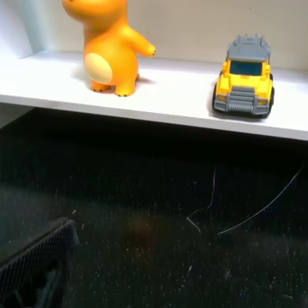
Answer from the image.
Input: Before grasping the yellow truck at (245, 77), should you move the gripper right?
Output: yes
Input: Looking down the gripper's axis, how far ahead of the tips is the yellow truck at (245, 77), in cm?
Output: roughly 21 cm
